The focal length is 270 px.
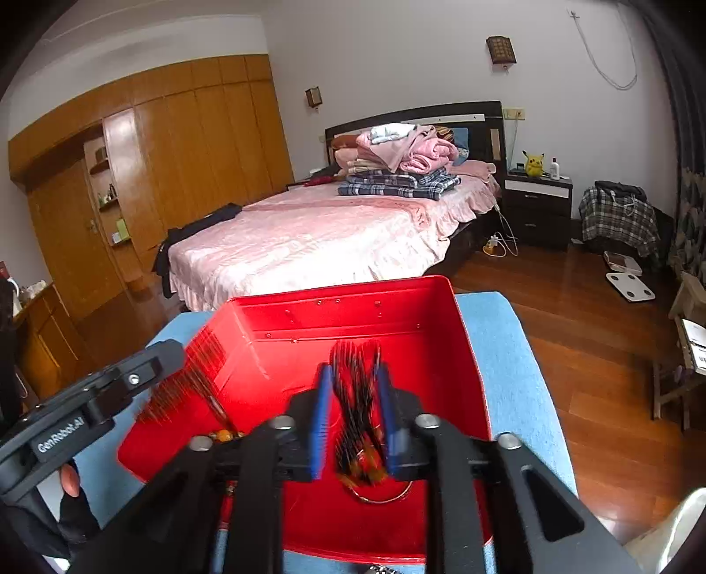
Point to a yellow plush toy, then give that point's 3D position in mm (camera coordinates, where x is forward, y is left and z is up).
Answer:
(534, 164), at (1295, -1168, 885)

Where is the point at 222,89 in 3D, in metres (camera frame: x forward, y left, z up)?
(2.280, 1.613, 2.608)

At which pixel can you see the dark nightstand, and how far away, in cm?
(538, 208), 137.7 cm

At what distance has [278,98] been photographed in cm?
285.4

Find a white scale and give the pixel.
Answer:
(630,287)

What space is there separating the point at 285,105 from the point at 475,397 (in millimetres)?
3925

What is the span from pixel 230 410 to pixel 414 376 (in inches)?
7.27

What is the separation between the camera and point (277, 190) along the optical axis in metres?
3.369

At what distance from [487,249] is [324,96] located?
8.099 feet

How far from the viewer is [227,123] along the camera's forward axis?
2537mm

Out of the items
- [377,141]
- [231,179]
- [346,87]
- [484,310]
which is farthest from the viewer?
[231,179]

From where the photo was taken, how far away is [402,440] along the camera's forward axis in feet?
0.238

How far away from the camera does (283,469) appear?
6.4 centimetres

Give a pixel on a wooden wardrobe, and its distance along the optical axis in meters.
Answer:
(177, 146), 2.193 meters

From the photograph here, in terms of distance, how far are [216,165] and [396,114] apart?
2.114 m

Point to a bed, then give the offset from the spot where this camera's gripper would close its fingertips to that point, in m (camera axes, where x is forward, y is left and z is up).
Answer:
[309, 239], offset (0.711, 0.140, 0.234)

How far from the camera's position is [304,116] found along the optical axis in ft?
9.097

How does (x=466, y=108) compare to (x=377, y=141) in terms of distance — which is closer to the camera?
(x=377, y=141)

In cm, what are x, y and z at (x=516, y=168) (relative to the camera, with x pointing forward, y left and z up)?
(163.5, -125.9, 102.6)

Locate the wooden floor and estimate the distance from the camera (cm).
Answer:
[574, 353], 75.9 cm

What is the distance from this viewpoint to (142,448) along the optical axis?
14.4cm

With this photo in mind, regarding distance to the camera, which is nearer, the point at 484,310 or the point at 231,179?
the point at 484,310

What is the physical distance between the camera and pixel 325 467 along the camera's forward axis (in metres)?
0.175
